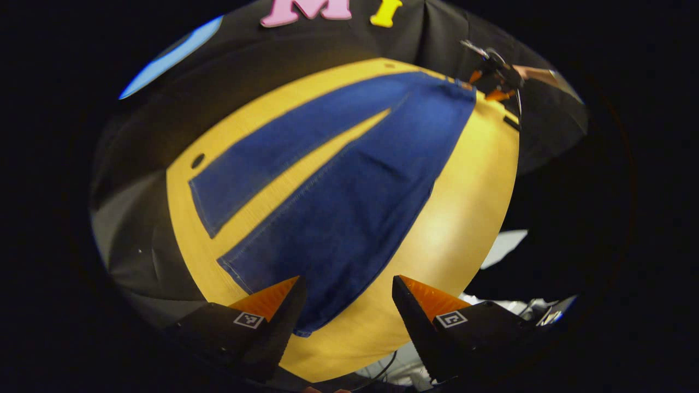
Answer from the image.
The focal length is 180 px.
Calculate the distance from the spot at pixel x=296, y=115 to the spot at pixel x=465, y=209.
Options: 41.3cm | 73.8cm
41.3cm
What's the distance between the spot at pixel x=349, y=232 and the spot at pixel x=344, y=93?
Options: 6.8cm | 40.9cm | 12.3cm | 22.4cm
40.9cm
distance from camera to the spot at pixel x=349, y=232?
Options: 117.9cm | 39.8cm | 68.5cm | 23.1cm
23.1cm
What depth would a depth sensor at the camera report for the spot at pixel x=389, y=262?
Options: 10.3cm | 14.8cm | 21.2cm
21.2cm
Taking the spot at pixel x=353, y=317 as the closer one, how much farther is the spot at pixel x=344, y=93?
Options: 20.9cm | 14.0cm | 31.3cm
20.9cm
